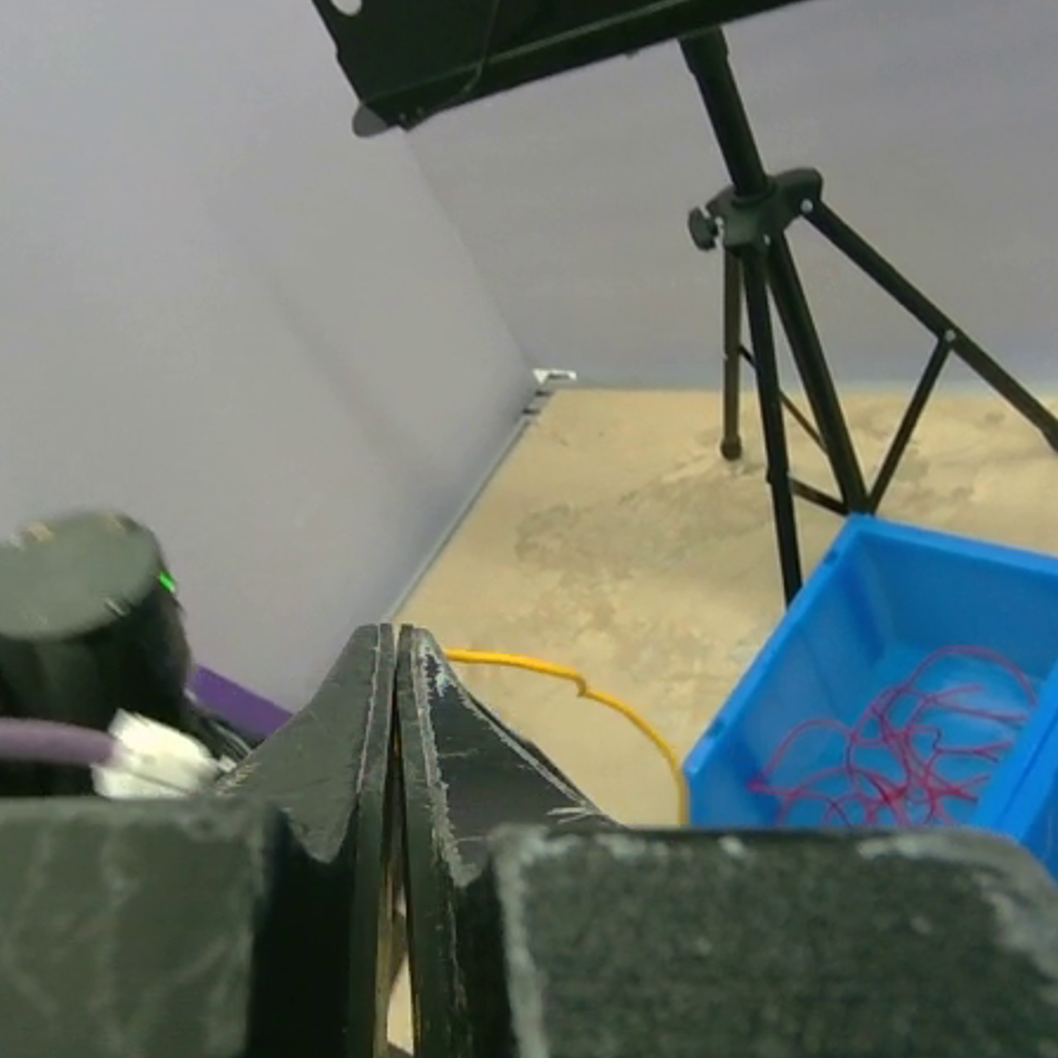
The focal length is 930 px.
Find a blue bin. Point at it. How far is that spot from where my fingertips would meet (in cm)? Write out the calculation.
Where the fingertips would meet: at (397, 648), depth ≈ 14.9 cm
Blue bin: at (794, 756), depth ≈ 58.8 cm
Ahead = object depth − fingertip depth = 58.8 − 14.9 = 43.9 cm
Right of the fingertips ≈ 24.9 cm
Down from the fingertips ≈ 12.2 cm
Total distance = √(ahead² + right² + down²) = √(43.9² + 24.9² + 12.2²) = 51.9 cm
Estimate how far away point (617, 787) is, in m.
0.68
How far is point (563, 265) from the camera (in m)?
0.96
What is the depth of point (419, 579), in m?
0.95
